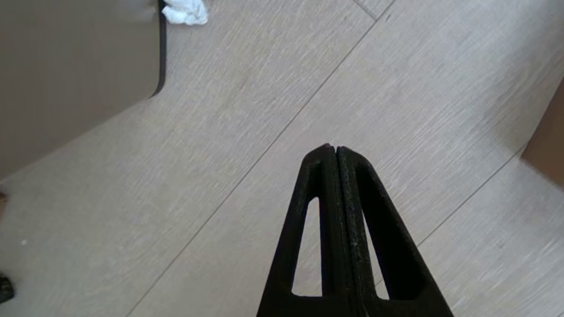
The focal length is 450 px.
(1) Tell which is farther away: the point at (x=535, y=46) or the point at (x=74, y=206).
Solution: the point at (x=74, y=206)
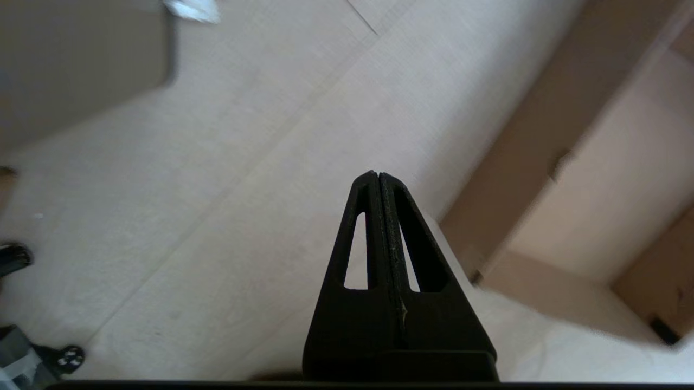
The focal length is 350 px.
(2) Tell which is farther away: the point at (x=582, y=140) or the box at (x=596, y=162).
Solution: the box at (x=596, y=162)
